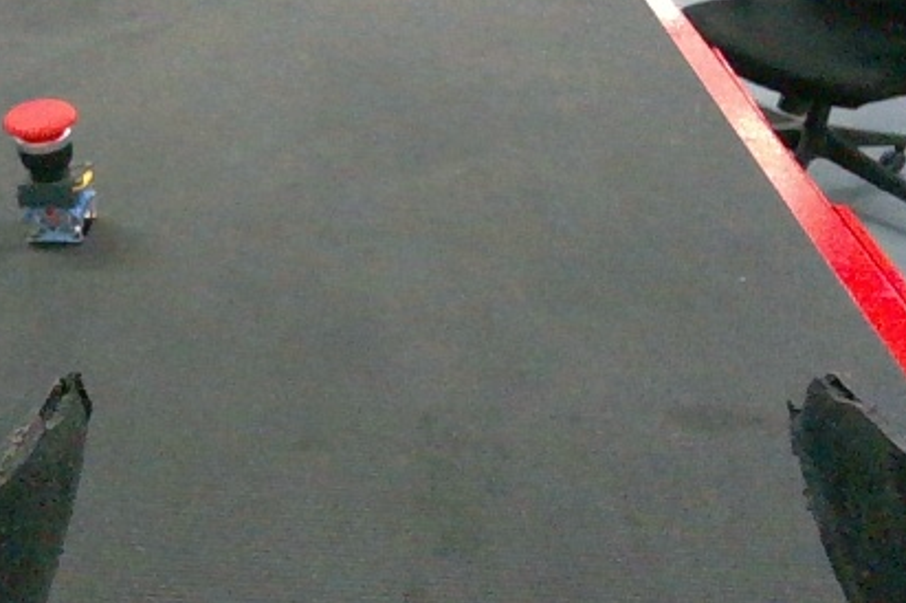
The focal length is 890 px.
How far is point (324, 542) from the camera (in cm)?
34.2
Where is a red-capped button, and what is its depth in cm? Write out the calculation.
Pixel: (36, 122)
Edge pixels: (3, 122), (73, 122)
Apparent size = 73 − 3 = 70 px
Real size ≈ 3.8 cm
Distance from the camera = focal length × real size / apparent size = 890 × 3.8 / 70 = 48.3 cm
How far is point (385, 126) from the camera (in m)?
0.662
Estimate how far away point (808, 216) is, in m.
0.558
